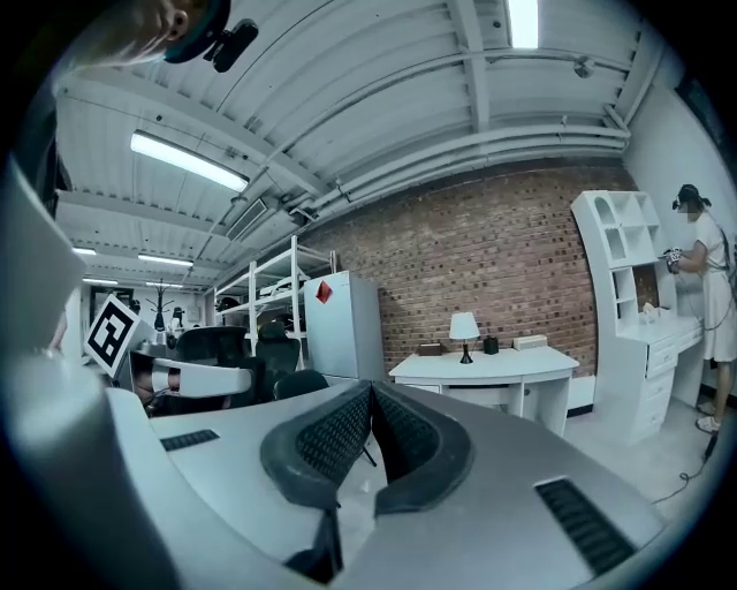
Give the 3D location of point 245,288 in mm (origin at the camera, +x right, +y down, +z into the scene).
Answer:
(-2307, -151, 2778)

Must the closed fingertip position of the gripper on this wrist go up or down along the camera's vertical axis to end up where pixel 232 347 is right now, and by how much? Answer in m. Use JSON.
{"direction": "down", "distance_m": 0.146}

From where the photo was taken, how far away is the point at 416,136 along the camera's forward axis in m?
1.432

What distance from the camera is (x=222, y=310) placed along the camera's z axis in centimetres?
272.8

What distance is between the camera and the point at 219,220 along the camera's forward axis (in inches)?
89.20

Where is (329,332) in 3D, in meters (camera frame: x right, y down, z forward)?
(-0.348, 0.293, 1.398)

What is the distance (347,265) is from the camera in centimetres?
213.0

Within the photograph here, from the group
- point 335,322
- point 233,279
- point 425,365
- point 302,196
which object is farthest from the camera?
point 233,279

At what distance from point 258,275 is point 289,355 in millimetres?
1379

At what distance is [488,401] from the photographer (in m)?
1.181

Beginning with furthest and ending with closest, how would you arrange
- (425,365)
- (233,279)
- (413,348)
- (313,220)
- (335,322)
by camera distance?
(233,279) → (313,220) → (413,348) → (335,322) → (425,365)

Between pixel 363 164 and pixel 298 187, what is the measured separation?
915 mm

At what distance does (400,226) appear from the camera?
6.006ft

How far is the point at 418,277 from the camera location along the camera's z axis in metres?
1.706

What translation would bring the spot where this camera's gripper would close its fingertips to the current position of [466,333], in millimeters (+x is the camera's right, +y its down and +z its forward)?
(649, 196, 978)

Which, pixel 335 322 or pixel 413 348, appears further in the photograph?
pixel 413 348

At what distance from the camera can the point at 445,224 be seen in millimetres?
1603

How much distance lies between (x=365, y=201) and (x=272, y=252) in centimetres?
201.0

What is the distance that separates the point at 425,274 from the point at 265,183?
2.281 metres

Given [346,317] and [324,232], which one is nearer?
[346,317]

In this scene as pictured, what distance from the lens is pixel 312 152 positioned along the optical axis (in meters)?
1.527

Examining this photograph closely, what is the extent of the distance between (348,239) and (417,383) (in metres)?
1.802

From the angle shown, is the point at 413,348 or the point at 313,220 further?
the point at 313,220

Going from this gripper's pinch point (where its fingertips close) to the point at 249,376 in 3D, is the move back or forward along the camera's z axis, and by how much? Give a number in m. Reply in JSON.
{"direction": "forward", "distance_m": 0.051}

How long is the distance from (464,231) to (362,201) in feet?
3.875

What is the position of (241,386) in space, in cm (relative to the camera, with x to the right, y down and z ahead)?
(-13.6, 9.3, 14.4)

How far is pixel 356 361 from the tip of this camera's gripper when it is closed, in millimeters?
1270
